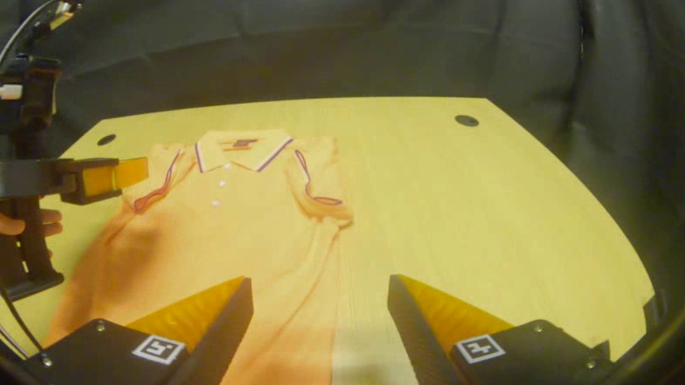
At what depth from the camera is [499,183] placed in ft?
1.27

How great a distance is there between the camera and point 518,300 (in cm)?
24.3

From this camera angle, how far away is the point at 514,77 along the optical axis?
1.911 feet

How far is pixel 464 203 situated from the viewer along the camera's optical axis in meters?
0.36

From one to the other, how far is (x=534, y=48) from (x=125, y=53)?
1.11 metres

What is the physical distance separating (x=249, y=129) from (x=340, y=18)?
1.186ft

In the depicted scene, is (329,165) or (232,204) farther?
(329,165)

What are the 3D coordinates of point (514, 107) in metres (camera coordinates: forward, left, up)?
(0.631, -0.484, 0.249)

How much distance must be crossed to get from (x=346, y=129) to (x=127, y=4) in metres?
0.72

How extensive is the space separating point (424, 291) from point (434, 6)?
693 mm

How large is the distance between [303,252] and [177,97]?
615 millimetres

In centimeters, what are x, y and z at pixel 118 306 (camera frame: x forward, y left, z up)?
(20.9, 24.3, -15.6)

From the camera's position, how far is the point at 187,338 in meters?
0.08

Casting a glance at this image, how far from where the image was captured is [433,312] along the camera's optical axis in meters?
0.11

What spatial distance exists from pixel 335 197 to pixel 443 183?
0.574 ft

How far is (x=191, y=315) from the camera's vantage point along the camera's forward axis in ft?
0.32

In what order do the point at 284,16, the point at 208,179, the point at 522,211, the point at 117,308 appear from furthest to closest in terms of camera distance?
1. the point at 284,16
2. the point at 208,179
3. the point at 522,211
4. the point at 117,308

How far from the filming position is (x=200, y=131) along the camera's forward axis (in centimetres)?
50.7

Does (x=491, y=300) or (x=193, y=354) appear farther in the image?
(x=491, y=300)

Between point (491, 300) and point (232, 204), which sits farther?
point (232, 204)

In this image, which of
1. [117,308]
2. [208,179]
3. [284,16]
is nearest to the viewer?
[117,308]

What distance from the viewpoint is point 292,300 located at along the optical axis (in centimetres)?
25.0

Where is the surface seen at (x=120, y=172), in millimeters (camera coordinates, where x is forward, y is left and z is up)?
(202, 209, 16)
